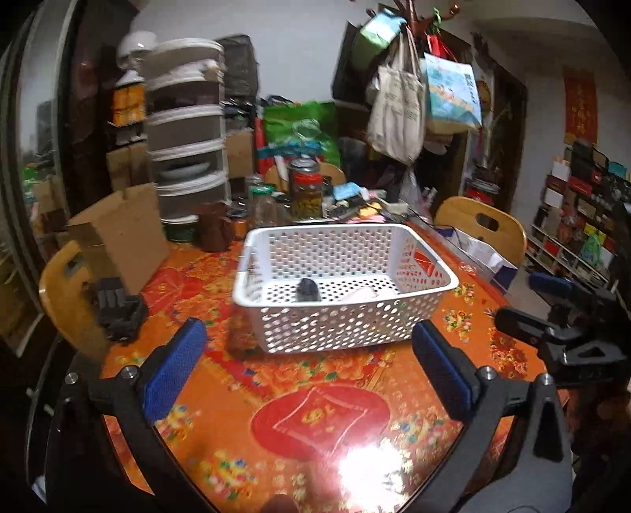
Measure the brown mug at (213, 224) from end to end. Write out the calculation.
Actual size ≈ 12.7 cm
Edges: (210, 203), (219, 252)
Apparent size = √((219 - 210)² + (252 - 203)²) = 50 px
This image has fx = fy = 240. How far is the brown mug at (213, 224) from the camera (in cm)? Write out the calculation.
Depth = focal length · actual size / apparent size = 240 · 12.7 / 50 = 61.0 cm
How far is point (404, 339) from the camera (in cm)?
35.1
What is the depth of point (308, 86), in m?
1.22
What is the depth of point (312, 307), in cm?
27.1
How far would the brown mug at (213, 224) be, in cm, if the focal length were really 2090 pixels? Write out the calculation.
Depth = focal length · actual size / apparent size = 2090 · 12.7 / 50 = 530.9 cm
